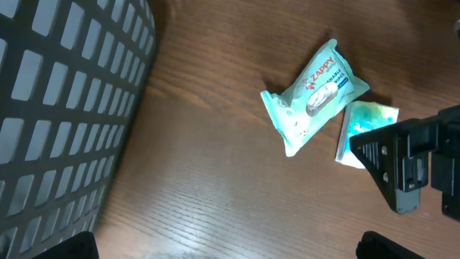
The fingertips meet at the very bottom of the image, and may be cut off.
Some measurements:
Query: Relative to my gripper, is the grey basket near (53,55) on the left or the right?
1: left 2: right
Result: 1
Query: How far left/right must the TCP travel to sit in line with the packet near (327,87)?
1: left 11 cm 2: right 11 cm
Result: 2
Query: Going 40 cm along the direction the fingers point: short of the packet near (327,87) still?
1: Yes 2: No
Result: 2
